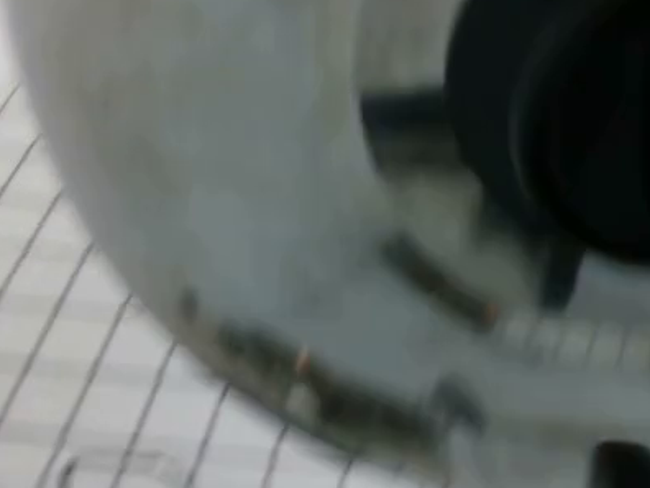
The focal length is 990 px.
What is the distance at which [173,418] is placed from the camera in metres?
0.587

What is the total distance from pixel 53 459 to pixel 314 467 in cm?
14.7

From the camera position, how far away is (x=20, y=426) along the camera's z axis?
590 millimetres

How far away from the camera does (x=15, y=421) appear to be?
1.943ft

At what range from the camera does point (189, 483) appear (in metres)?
0.552

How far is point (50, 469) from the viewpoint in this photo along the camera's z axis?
56.6 cm

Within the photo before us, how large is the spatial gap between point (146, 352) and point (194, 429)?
71 millimetres

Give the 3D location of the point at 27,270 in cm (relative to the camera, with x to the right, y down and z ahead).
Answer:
(-19.9, 1.8, 68.5)

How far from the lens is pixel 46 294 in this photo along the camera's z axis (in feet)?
2.189

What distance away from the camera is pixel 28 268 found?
0.687 meters

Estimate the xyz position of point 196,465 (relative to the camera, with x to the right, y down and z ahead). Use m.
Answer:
(-0.072, 0.124, 0.561)

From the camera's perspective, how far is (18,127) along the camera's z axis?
80.2 cm

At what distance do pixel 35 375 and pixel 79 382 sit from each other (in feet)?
0.094

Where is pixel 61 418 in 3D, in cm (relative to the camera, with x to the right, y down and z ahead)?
(-15.3, 10.2, 59.2)

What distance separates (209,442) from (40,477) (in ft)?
0.304

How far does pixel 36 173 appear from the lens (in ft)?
2.495
